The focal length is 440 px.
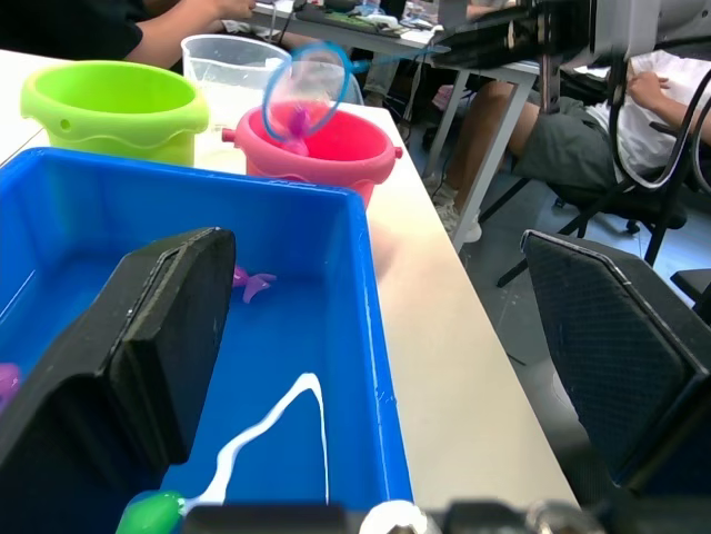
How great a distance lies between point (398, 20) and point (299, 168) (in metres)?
1.044

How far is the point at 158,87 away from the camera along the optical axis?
1.147 ft

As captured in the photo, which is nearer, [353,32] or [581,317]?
[581,317]

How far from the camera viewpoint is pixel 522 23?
11.37 inches

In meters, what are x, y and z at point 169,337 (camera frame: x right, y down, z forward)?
(-0.026, 0.010, 0.061)

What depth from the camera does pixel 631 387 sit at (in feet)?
0.213

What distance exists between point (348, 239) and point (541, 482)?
0.168 m

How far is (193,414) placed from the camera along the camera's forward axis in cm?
7.2

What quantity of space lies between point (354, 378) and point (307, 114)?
212mm

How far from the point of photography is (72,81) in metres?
0.317

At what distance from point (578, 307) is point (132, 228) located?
10.42 inches

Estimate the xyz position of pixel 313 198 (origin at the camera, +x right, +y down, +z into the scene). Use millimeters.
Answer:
(-25, -41, 268)

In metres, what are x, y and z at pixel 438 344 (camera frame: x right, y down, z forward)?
(0.057, 0.054, 0.300)

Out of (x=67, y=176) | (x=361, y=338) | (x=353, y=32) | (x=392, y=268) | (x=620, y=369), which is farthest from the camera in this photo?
(x=353, y=32)

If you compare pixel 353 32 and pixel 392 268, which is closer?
pixel 392 268

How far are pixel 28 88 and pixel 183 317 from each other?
11.74 inches

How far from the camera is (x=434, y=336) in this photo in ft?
1.002

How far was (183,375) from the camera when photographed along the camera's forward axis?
66 millimetres

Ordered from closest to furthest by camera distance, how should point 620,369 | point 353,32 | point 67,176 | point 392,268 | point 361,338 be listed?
point 620,369 < point 361,338 < point 67,176 < point 392,268 < point 353,32

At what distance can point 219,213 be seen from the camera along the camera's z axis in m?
0.269

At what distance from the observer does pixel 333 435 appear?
204 mm

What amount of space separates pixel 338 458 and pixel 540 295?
0.134 meters

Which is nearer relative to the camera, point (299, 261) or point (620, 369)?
point (620, 369)
